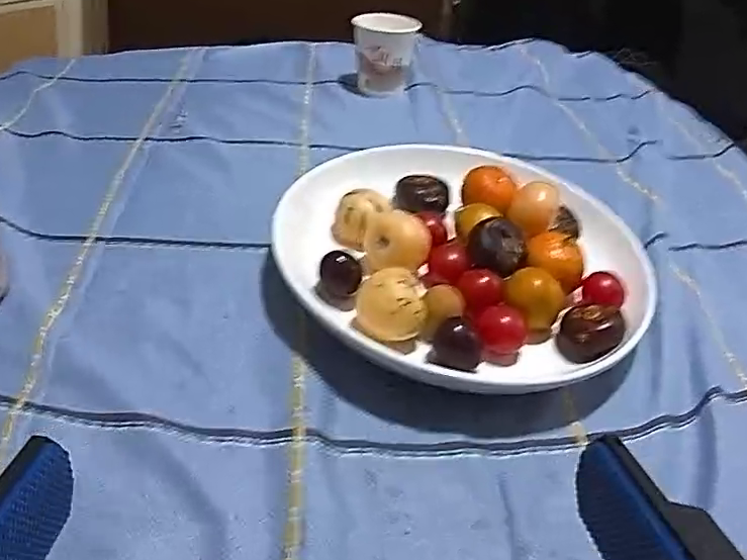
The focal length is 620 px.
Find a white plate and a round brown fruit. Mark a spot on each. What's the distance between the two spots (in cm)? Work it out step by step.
White plate: pixel (300, 231), depth: about 41.7 cm
Round brown fruit: pixel (395, 237), depth: about 38.9 cm
Offset across the image: about 6.1 cm
Depth offset = 41.7 - 38.9 = 2.8 cm
Total distance = sqrt(offset across the image^2 + depth offset^2) = sqrt(6.1^2 + 2.8^2) = 6.7 cm
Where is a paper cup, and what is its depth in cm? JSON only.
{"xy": [384, 40], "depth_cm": 63.4}
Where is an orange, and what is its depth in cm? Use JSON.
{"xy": [553, 250], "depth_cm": 38.3}
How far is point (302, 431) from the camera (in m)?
0.32
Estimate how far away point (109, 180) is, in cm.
51.1
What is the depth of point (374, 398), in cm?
33.7
